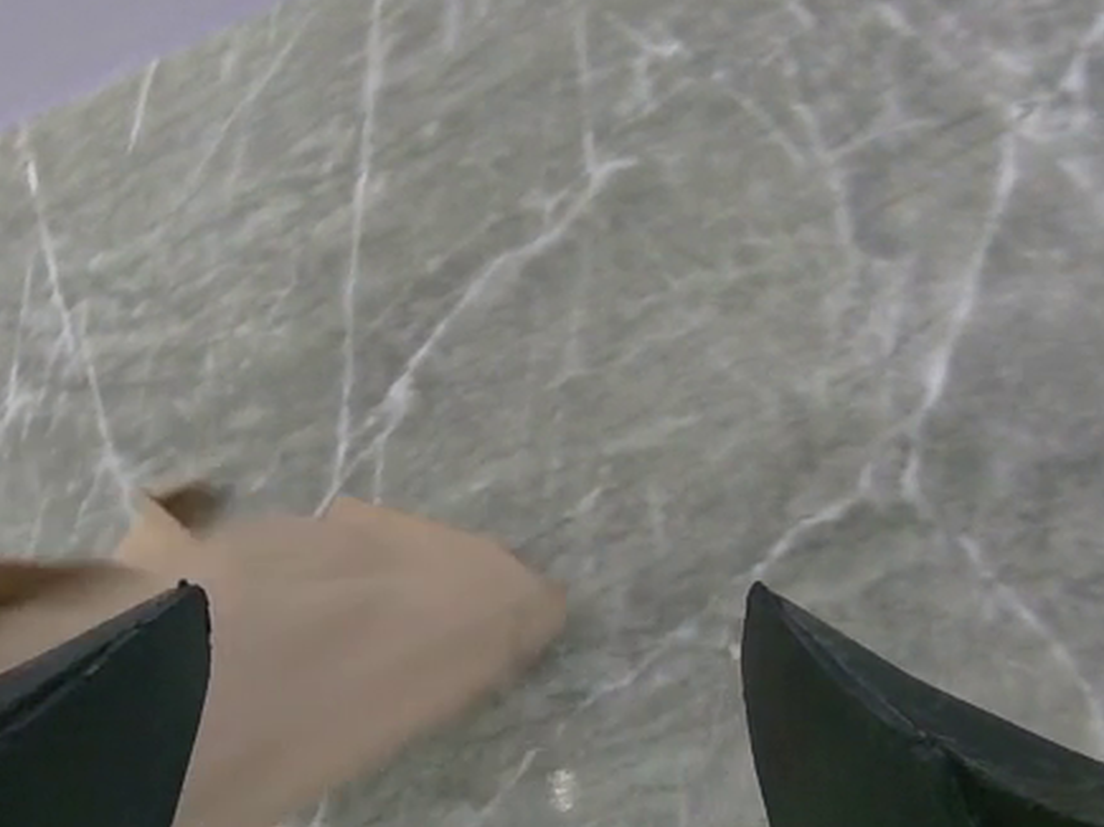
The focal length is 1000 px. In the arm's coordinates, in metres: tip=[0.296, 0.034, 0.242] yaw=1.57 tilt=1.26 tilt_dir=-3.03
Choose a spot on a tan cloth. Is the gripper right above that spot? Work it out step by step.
Tan cloth: at (369, 622)
Where the gripper would land: (705, 765)
Error right in the image ≈ -0.131 m
Error up in the image ≈ 0.059 m
Image right, in the arm's axes = (cos(yaw), sin(yaw)) = (cos(1.57), sin(1.57)) = (0.001, 1.000)
Image up, in the arm's axes = (-sin(yaw), cos(yaw)) = (-1.000, 0.001)
Move = error right × image right + error up × image up = -0.131 × (0.001, 1.000) + 0.059 × (-1.000, 0.001) = (-0.059, -0.131) m
New position = tip + move = (0.296, 0.034) + (-0.059, -0.131) = (0.237, -0.097) m
Distance to move = √((-0.059)² + (-0.131)²) = 0.144 m
Lined up (within 0.02 m)? 0.144 ≥ 0.02, so no
